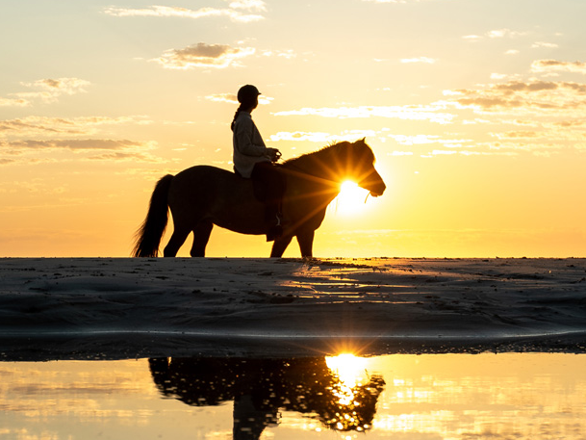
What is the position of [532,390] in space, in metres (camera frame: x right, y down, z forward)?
(1.86, 1.33, 7.44)

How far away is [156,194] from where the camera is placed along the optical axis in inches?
758

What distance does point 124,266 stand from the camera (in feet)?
56.8

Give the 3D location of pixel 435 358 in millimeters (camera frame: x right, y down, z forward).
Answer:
(1456, 1422, 9885)

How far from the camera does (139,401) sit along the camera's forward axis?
7.04 meters

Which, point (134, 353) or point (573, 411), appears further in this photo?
point (134, 353)

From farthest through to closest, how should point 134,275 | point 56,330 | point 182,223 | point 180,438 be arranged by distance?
1. point 182,223
2. point 134,275
3. point 56,330
4. point 180,438

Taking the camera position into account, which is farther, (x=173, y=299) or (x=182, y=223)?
(x=182, y=223)

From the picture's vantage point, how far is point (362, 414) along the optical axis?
6497 millimetres

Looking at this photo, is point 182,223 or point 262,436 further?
point 182,223

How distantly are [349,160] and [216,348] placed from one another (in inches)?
315

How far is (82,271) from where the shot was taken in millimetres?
16855

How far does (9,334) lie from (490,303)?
21.7 feet

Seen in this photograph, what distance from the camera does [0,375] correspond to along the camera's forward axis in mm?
8628

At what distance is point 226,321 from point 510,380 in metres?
5.45

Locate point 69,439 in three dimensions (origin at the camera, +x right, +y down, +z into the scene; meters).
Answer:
(-1.27, 1.25, 5.72)

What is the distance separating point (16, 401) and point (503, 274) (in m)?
11.9

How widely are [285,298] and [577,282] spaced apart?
5.86m

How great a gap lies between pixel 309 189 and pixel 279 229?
917 millimetres

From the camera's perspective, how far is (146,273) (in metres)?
15.9

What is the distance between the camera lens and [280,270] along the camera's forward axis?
635 inches

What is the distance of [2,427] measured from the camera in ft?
20.2

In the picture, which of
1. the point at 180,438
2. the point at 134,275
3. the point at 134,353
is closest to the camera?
the point at 180,438
